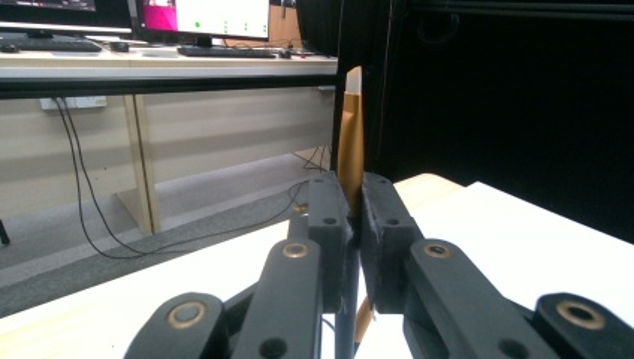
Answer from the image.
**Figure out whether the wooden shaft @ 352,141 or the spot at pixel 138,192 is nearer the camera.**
The wooden shaft @ 352,141

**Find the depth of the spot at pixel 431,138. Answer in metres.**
About 1.472 m

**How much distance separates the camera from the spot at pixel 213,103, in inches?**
About 56.0 in

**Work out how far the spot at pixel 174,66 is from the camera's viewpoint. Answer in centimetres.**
About 122.5 cm

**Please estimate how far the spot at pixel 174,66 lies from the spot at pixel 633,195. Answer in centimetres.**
About 157.3 cm

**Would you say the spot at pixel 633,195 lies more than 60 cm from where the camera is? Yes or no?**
Yes

